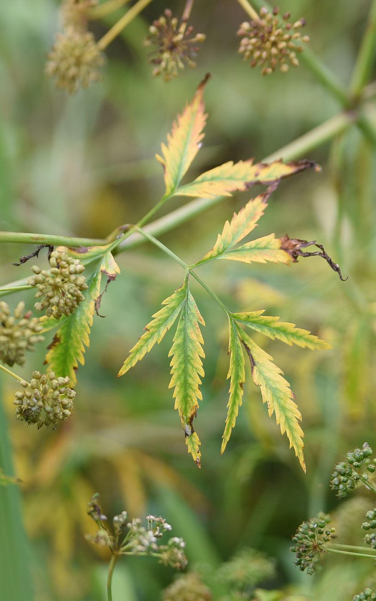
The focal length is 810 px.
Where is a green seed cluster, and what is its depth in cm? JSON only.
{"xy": [271, 41], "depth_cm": 24.5}
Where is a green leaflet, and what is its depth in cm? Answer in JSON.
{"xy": [188, 366], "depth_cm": 21.0}
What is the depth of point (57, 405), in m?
0.20
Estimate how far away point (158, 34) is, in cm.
25.2
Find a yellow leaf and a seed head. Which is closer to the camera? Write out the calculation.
Yellow leaf: at (240, 177), depth ≈ 23.3 cm
Seed head: at (59, 285), depth ≈ 20.7 cm
Depths: 20.7 < 23.3
Closer: seed head
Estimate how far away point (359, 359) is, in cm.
33.0
